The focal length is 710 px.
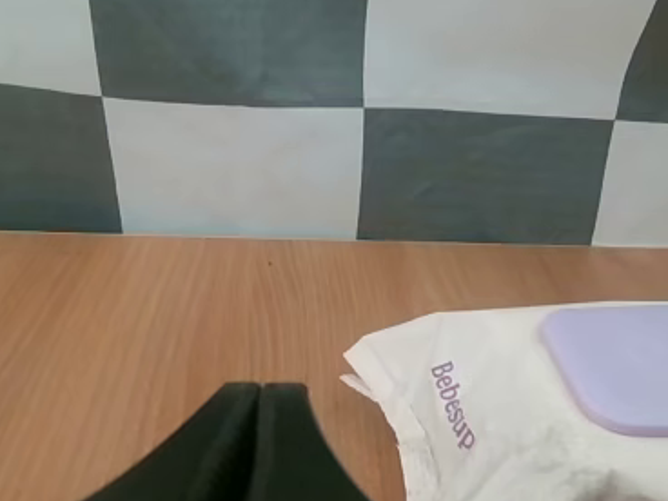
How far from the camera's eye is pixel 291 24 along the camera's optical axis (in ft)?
1.317

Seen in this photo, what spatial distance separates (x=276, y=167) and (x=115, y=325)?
13.8 cm

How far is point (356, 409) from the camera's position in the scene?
0.330 meters

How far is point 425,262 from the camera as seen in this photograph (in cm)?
44.1

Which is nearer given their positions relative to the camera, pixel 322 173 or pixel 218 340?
pixel 218 340

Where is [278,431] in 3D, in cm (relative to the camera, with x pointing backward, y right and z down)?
(-10.4, -0.8, 2.6)

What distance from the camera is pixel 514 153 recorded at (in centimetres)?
44.4

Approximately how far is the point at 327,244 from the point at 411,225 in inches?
2.21

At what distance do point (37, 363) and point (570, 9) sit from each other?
1.109ft

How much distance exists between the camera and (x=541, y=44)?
15.89 inches

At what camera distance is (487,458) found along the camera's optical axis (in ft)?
0.733

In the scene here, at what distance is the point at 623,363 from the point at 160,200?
1.020 feet

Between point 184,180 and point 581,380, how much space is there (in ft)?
0.957

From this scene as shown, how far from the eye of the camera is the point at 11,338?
36.5 centimetres

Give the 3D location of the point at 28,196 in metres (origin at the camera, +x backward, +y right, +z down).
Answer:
(-0.458, -0.199, -0.035)

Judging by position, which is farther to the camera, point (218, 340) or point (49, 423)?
point (218, 340)

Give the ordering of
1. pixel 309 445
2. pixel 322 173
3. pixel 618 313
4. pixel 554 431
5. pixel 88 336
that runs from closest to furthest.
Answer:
pixel 309 445, pixel 554 431, pixel 618 313, pixel 88 336, pixel 322 173

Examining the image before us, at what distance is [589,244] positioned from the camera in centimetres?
46.8

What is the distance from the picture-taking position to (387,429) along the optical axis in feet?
1.046

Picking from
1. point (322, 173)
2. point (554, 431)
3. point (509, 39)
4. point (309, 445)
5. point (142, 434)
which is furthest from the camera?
point (322, 173)

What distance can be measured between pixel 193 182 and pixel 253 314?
0.353ft

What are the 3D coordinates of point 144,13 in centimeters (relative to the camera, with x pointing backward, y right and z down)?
(-39.5, -10.7, -13.4)

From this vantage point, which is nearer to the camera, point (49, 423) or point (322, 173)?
point (49, 423)
